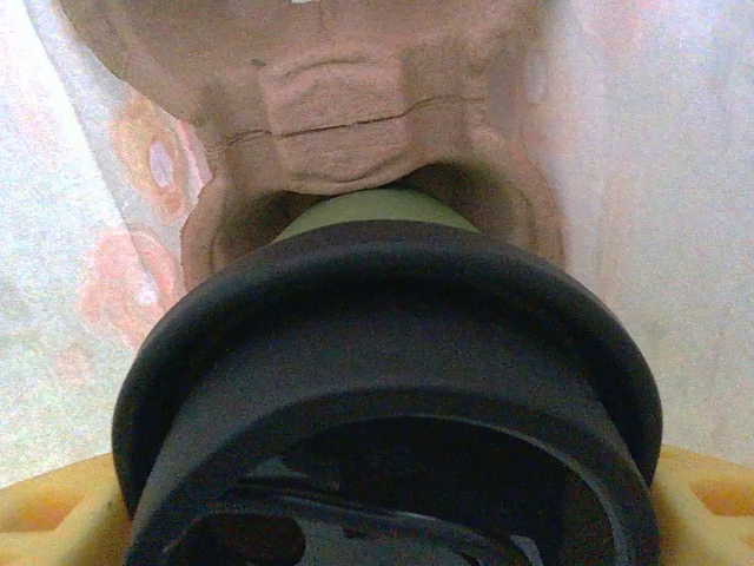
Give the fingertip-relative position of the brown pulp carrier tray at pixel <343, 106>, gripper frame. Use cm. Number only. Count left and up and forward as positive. [+1, +6, +7]
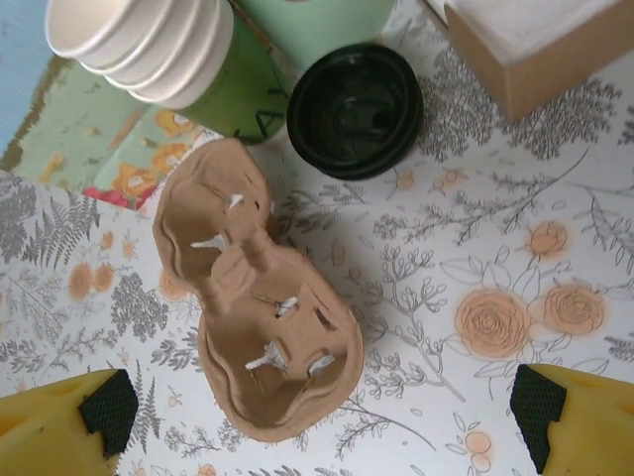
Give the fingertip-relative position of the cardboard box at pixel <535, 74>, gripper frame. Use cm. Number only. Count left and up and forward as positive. [-12, +6, +15]
